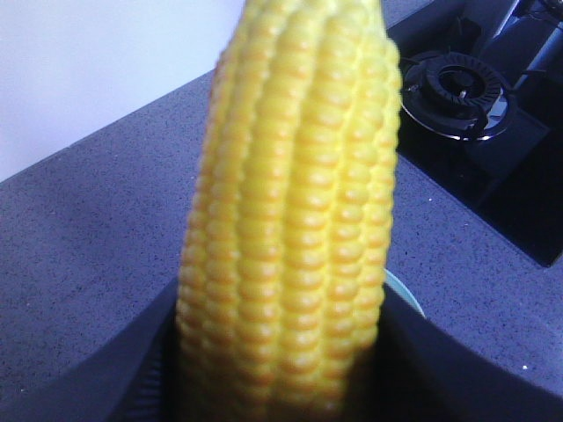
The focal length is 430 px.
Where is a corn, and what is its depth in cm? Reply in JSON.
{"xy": [284, 252], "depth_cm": 8.2}
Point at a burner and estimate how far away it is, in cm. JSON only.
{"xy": [454, 94], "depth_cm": 61.9}
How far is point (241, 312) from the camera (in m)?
0.082
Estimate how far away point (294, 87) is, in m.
0.081
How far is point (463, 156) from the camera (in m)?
0.595
